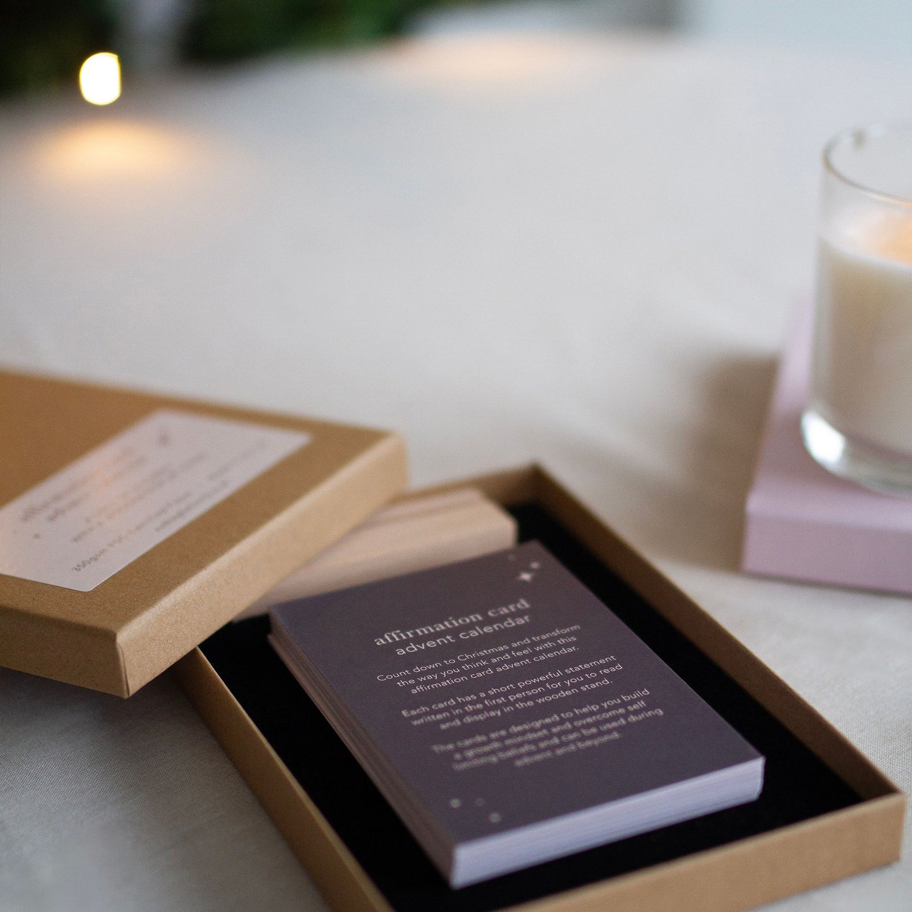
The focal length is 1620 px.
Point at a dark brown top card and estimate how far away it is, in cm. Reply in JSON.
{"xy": [506, 692], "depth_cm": 36.6}
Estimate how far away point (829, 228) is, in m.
0.42
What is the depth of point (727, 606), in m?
0.42
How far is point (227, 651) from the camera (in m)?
0.40
